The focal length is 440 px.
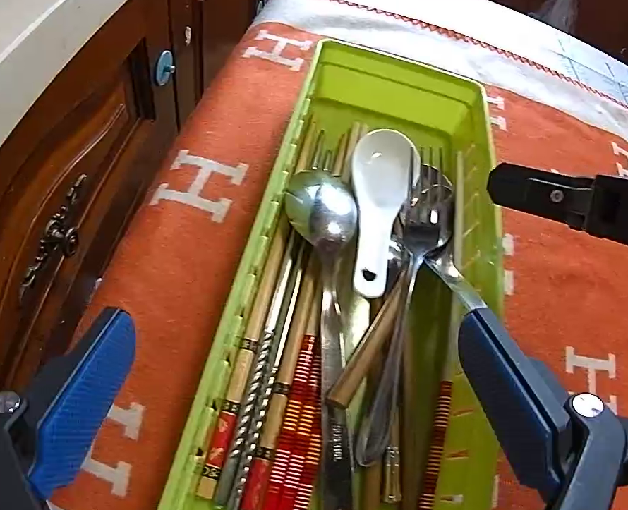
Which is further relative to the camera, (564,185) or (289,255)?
(289,255)

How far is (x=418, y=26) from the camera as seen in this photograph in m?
0.374

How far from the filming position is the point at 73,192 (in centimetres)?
28.5

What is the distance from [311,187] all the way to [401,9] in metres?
0.284

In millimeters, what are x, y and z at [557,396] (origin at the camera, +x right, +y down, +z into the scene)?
(51, 31, 79)

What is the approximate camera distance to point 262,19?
340mm

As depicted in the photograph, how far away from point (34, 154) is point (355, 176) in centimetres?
19.7

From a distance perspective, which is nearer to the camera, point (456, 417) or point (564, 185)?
point (564, 185)

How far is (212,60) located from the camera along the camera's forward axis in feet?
1.755

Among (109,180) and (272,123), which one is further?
(109,180)

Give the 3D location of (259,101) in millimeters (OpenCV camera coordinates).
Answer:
(-37, -105, 282)

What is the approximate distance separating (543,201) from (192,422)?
154 millimetres

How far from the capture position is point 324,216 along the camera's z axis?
22.3cm

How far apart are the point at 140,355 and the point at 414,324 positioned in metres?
0.135

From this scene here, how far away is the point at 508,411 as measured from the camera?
0.278 ft

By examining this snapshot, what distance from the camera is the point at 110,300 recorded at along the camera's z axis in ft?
0.647

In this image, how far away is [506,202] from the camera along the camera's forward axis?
0.569ft

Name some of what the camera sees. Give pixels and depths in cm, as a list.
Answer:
- steel spoons (323, 205): 22.7 cm
- white ceramic spoon (383, 177): 24.0 cm
